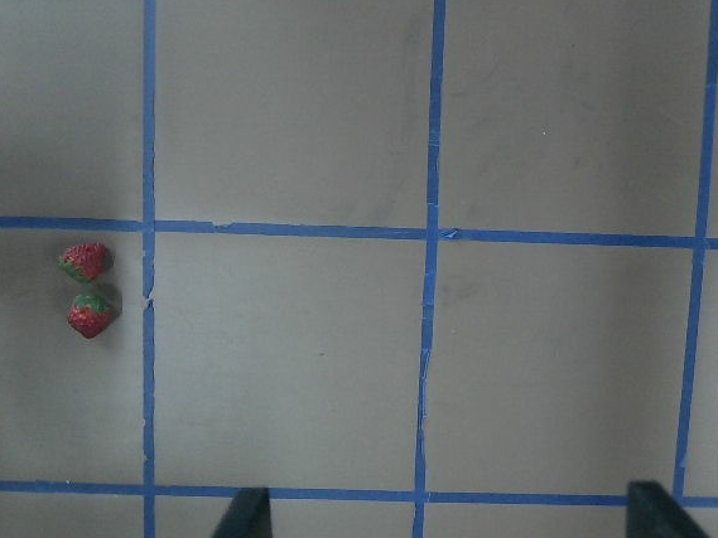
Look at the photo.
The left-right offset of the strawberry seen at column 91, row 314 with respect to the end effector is 26.9 cm to the left.
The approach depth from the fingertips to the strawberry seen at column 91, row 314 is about 31.9 cm.
